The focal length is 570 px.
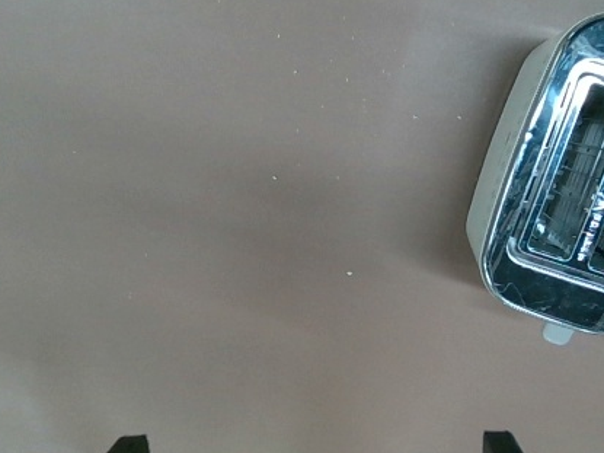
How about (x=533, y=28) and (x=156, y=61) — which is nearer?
(x=533, y=28)

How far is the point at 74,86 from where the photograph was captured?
67.8 centimetres

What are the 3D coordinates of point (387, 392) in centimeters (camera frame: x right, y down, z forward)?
(10.6, 20.4, 68.1)

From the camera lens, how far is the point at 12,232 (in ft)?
2.411

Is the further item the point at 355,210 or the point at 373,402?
the point at 373,402

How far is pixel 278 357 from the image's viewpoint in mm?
700

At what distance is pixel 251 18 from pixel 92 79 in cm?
20.0

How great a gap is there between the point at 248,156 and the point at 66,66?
0.768ft

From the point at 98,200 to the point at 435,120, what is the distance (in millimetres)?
410

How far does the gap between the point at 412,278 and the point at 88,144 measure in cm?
41.3

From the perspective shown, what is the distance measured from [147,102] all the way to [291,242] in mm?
229

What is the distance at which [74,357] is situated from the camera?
0.757 metres

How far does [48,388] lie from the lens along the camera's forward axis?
2.541 ft

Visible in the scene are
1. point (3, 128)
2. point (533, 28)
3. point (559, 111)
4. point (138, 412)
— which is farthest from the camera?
point (138, 412)

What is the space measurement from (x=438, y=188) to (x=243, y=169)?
0.223 metres

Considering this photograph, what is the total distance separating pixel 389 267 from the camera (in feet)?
2.131

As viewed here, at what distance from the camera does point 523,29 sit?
1.864 feet

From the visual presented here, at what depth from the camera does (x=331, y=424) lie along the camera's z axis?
2.313ft

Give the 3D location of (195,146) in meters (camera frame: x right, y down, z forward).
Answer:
(-0.121, -0.092, 0.665)

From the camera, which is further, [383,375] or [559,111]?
[383,375]

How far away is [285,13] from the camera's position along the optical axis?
614mm

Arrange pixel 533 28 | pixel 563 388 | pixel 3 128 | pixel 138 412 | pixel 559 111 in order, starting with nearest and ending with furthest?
pixel 559 111
pixel 533 28
pixel 563 388
pixel 3 128
pixel 138 412

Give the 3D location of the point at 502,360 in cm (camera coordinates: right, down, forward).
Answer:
(23.8, 15.9, 64.5)
